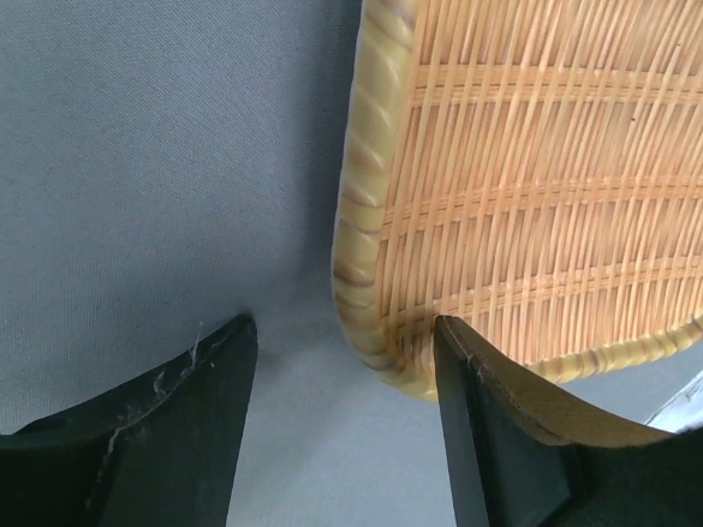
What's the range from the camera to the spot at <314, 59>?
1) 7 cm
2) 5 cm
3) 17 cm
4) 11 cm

4

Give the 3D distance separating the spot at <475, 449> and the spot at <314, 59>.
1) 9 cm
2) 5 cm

1

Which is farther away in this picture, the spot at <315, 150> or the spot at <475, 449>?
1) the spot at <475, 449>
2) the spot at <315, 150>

2

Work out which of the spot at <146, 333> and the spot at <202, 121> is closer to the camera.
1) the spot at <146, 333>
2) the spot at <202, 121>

2

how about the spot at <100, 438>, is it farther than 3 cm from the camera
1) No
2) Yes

2

